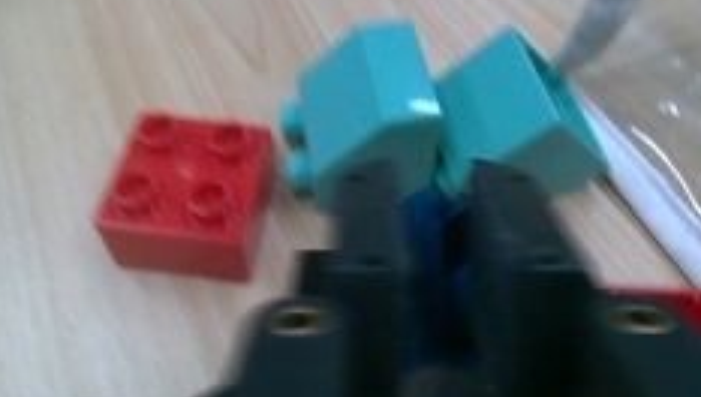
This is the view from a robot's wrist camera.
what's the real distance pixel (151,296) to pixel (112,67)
7.5 cm
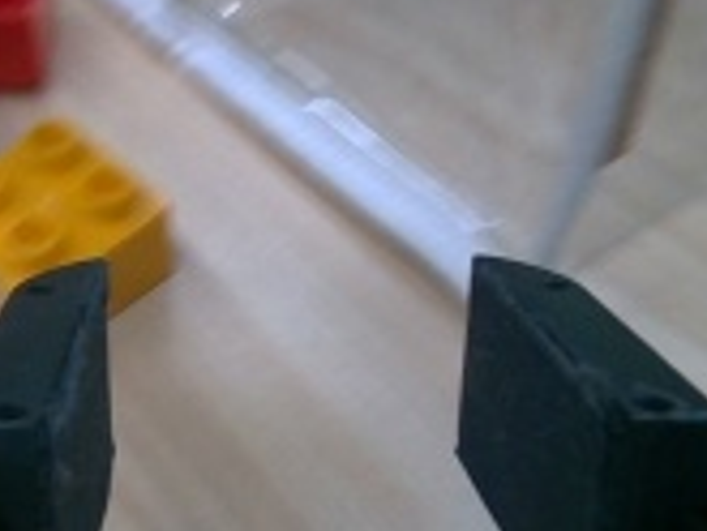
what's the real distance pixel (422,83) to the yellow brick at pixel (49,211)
9.6 cm
